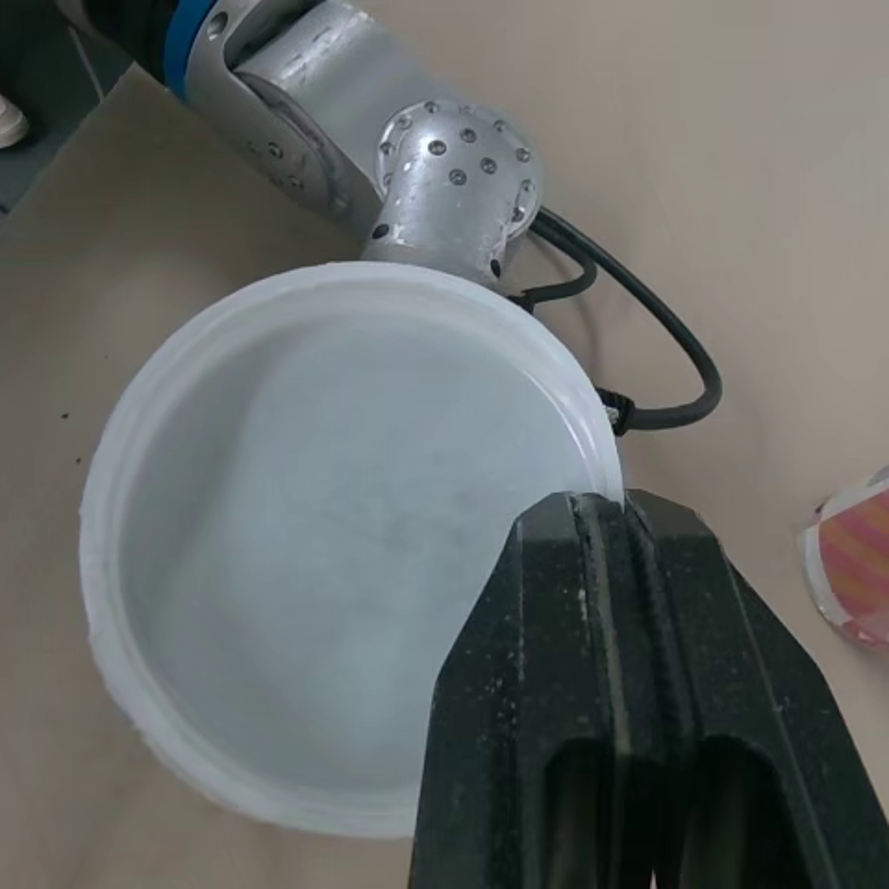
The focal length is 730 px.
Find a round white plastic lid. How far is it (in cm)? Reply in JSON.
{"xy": [319, 463], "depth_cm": 10.5}
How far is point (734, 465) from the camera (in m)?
0.299
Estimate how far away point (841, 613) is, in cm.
28.1
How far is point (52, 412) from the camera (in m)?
0.223
